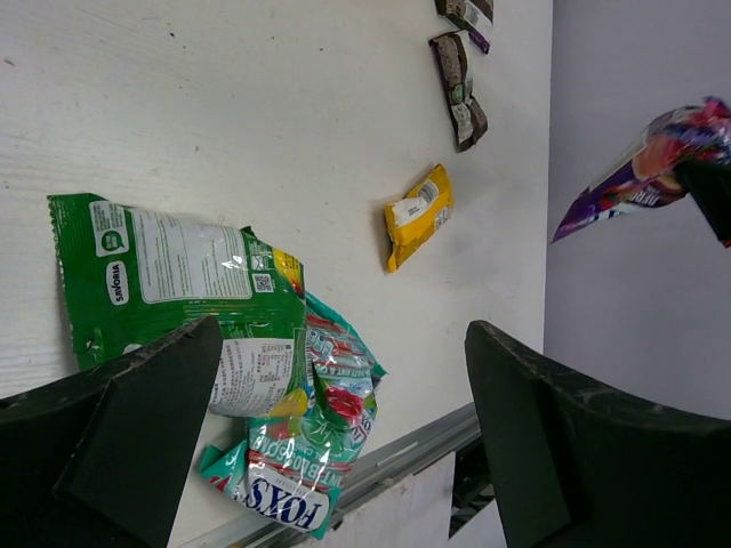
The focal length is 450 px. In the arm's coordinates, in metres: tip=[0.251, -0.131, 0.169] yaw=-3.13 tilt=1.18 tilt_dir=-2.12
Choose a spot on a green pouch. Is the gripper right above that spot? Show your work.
Green pouch: pixel (171, 297)
Where the gripper would land: (169, 314)
Offset right in the picture ~ 0.003 m
Offset up in the picture ~ 0.008 m
Picture right, in the arm's axes = (cos(yaw), sin(yaw)) = (cos(-3.13), sin(-3.13)) = (-1.000, -0.012)
Picture up, in the arm's axes = (-sin(yaw), cos(yaw)) = (0.012, -1.000)
Move = offset right * picture right + offset up * picture up = 0.003 * (-1.000, -0.012) + 0.008 * (0.012, -1.000) = (-0.003, -0.008) m
Target = tip + move = (0.251, -0.131) + (-0.003, -0.008) = (0.248, -0.139) m
Length of the move = sqrt((-0.003)**2 + (-0.008)**2) = 0.009 m
Lined up (within 0.02 m)? 0.009 < 0.02, so yes
